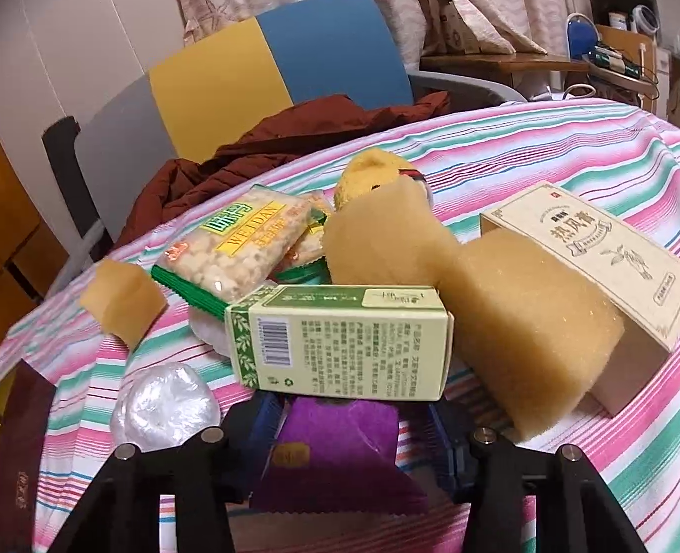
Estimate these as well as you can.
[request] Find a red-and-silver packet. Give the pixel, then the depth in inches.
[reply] No red-and-silver packet in view
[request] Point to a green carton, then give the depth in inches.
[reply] (x=343, y=339), 4 inches
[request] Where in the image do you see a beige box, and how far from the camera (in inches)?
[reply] (x=593, y=259), 3 inches
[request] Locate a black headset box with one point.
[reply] Not visible
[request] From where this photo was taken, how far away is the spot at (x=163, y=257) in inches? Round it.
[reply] 5
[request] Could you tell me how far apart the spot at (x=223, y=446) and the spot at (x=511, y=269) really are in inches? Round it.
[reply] 4
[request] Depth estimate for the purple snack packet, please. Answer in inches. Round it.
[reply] 3
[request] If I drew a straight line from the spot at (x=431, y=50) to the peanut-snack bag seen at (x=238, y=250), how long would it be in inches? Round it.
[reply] 49
